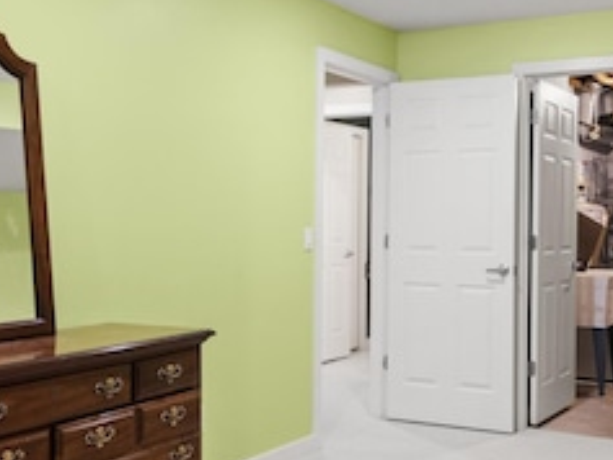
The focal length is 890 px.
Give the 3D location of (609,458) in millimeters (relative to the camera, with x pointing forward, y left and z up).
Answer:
(4518, -1565, -1181)

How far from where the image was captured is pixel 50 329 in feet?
10.2

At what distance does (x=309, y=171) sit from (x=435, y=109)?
3.44ft

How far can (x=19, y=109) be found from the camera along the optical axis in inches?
122

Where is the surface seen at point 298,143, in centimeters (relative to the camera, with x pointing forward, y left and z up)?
(459, 3, 44)

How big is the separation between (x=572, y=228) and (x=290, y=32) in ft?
8.38

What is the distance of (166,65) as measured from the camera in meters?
3.76

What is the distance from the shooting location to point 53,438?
103 inches

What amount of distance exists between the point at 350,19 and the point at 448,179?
1.09m

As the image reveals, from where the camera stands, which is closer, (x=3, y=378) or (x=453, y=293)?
(x=3, y=378)

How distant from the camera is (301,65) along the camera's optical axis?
4.62m

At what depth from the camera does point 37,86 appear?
3.16 metres

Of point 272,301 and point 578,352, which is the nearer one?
point 272,301

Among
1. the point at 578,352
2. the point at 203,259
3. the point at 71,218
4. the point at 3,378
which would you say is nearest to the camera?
the point at 3,378

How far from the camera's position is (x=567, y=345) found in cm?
575

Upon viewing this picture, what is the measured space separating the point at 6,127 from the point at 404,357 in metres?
3.03

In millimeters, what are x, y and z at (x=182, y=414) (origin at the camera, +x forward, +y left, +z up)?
(3063, 409, -620)

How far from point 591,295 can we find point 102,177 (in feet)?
12.9

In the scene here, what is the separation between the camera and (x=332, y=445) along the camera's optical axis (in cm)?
483

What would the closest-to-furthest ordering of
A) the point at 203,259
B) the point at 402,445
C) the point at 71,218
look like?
the point at 71,218 → the point at 203,259 → the point at 402,445

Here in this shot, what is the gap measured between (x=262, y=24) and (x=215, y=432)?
1.92m

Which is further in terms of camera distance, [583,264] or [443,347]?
[583,264]

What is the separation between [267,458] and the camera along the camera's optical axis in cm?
432
